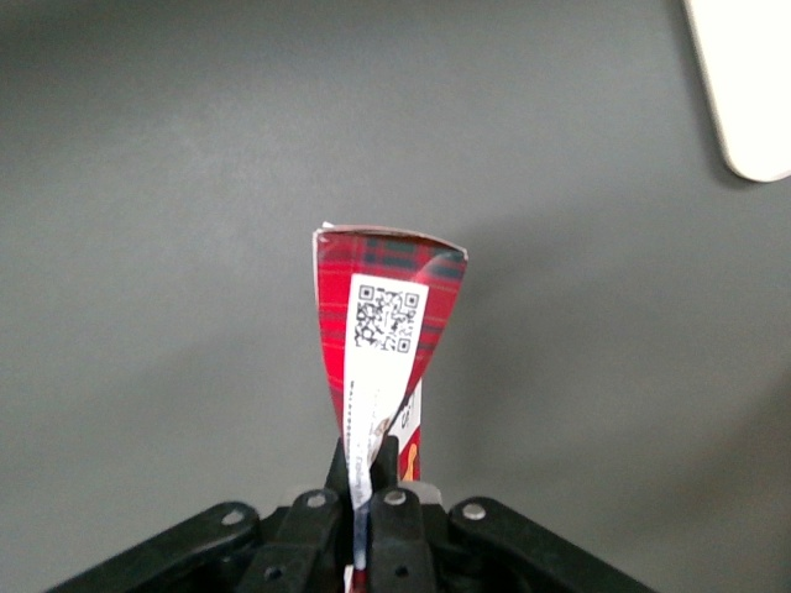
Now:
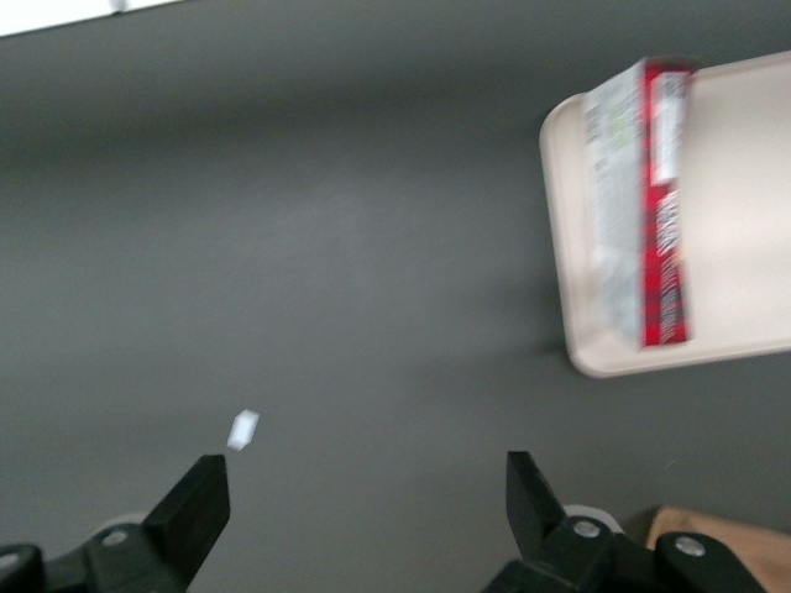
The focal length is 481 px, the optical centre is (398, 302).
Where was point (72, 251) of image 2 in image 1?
[72, 173]
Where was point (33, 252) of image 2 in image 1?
[15, 187]
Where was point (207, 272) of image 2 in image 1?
[267, 160]
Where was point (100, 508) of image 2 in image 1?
[187, 509]
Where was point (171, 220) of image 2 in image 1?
[204, 100]
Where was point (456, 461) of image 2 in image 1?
[615, 325]
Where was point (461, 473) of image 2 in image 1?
[622, 339]
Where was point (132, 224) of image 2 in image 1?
[151, 116]
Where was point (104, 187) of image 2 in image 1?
[98, 71]
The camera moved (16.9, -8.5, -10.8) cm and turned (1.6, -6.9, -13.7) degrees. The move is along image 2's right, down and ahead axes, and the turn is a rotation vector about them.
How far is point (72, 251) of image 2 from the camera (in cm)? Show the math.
In image 1: (72, 173)
Lens distortion: small
Without the rotation = (72, 173) rotated by (-1.6, 6.9, 13.7) degrees = (187, 134)
Shift in y = 134 - 251 = -117 px
Pixels from centre = 134 - 302 = -168 px
Depth = (focal length · move down - pixels from centre · move ahead) / shift = (481 · (-8.5) - (-168) · (-10.8)) / (-117) = (-4088.5 - 1814.4) / (-117) = -5902.9 / (-117) = 50.5 cm
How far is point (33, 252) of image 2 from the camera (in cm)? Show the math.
In image 1: (15, 187)
Lens distortion: small
Without the rotation = (15, 187) rotated by (-1.6, 6.9, 13.7) degrees = (136, 136)
Shift in y = 136 - 252 = -116 px
Pixels from centre = 136 - 302 = -166 px
Depth = (focal length · move down - pixels from centre · move ahead) / shift = (481 · (-8.5) - (-166) · (-10.8)) / (-116) = (-4088.5 - 1792.8) / (-116) = -5881.3 / (-116) = 50.7 cm
